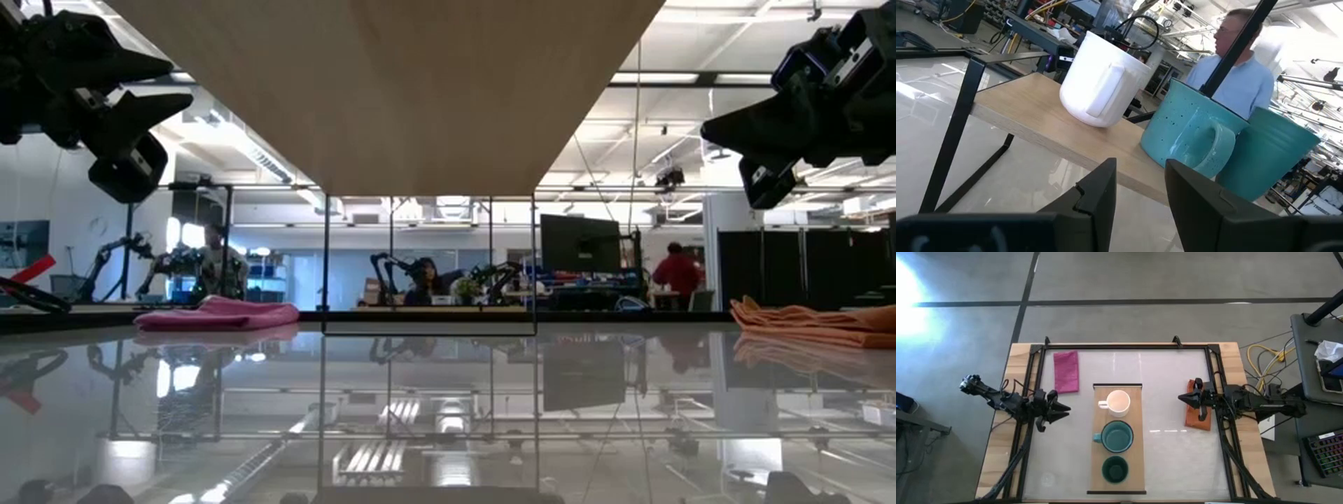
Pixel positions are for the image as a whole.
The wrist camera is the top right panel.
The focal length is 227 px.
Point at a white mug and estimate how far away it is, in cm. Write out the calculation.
Position in the image: (1102, 80)
Edge pixels: (1080, 120), (1121, 50)
Apparent size = sqrt((1121 - 1080)^2 + (120 - 50)^2) = 81 px
Real size ≈ 9.0 cm
Distance from the camera = focal length * real size / apparent size = 227 * 9.0 / 81 = 25.2 cm
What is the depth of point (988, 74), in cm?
62.9
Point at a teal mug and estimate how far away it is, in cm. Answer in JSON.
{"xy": [1197, 129], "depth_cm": 24.9}
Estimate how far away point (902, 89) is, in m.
0.39
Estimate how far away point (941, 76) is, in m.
0.49
